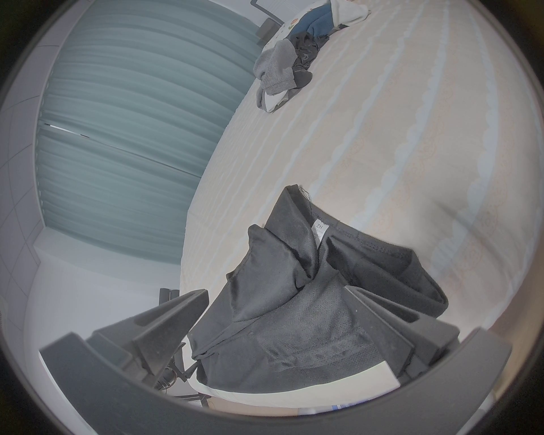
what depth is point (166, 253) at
78.2 in
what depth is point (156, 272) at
73.4 in
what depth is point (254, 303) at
7.7 in
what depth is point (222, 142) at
36.2 in
